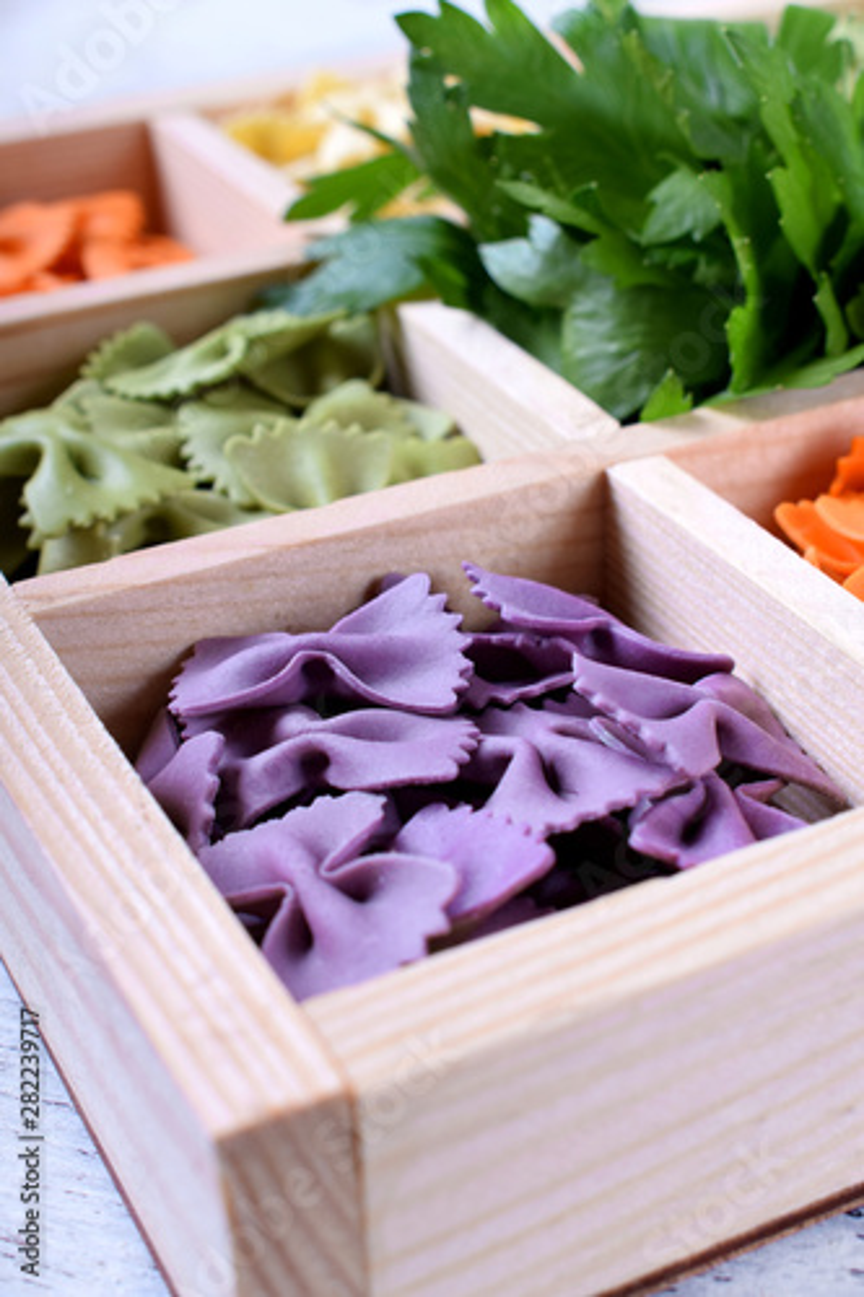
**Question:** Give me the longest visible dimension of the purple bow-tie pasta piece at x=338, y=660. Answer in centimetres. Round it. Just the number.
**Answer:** 4

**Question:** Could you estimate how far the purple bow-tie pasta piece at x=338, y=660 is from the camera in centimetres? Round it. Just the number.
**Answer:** 34

